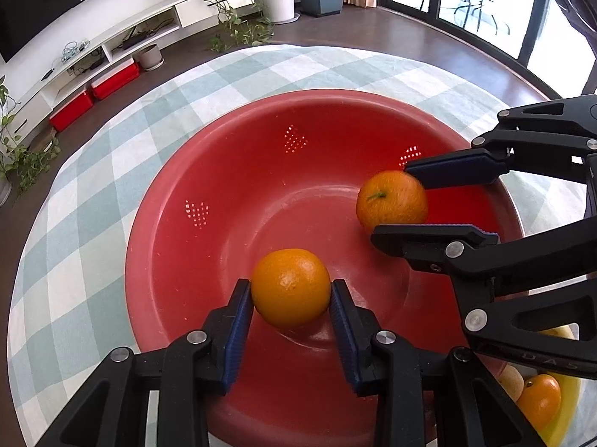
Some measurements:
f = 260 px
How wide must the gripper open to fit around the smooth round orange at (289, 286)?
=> 3.5 centimetres
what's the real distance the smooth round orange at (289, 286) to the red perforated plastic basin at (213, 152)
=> 9.2 centimetres
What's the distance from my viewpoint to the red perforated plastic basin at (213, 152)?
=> 14.8 centimetres
